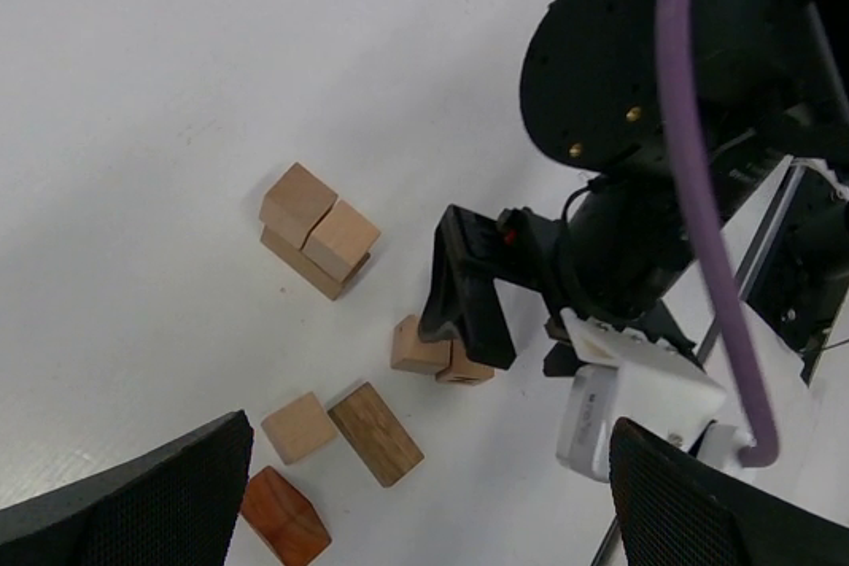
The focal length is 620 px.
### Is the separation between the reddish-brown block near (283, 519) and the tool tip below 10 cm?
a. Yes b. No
b

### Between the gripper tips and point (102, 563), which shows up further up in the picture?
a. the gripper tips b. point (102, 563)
a

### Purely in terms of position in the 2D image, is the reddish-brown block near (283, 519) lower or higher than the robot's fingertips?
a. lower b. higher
a

